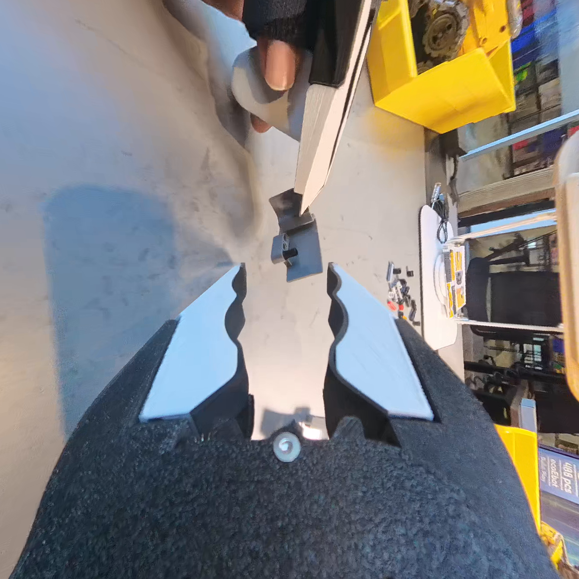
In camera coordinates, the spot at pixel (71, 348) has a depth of 10 centimetres.
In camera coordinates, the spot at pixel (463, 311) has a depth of 203 centimetres.
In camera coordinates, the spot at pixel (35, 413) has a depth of 9 centimetres.
